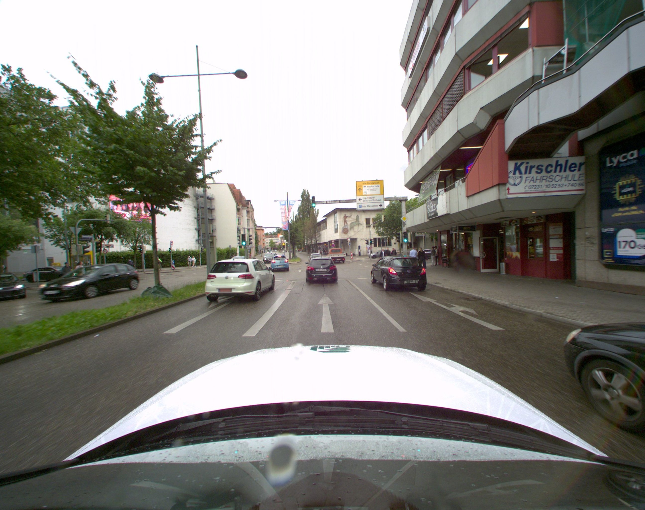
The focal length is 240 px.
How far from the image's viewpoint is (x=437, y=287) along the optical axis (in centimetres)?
1077

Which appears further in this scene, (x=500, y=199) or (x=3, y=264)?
(x=3, y=264)

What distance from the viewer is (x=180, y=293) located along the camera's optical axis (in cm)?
875

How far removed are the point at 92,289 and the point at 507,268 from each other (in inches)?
808

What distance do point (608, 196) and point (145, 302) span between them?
14.6 meters

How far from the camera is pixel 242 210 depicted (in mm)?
75134

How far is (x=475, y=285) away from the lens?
10.1m

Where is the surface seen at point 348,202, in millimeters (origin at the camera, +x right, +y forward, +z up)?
(1627, 18620, 3894)

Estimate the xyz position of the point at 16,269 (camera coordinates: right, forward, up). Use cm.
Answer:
(-4709, 3663, -235)

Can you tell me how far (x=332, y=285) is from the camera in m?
12.1

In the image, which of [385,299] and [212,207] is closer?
[385,299]

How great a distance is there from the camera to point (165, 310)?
704 centimetres

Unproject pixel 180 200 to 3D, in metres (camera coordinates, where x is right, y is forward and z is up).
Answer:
(-5.06, 8.35, 1.82)

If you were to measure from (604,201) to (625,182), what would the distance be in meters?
0.75

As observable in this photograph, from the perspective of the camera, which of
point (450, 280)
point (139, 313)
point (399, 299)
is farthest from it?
point (450, 280)

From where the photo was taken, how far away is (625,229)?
7061 millimetres

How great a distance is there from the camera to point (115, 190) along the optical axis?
7548 mm

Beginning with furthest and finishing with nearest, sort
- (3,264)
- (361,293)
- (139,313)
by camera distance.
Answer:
(3,264) > (361,293) > (139,313)

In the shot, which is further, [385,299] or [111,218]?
[111,218]

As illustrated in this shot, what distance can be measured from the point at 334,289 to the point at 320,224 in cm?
6480

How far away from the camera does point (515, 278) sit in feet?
36.5

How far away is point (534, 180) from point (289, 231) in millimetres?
35447

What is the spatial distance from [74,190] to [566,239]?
3056cm
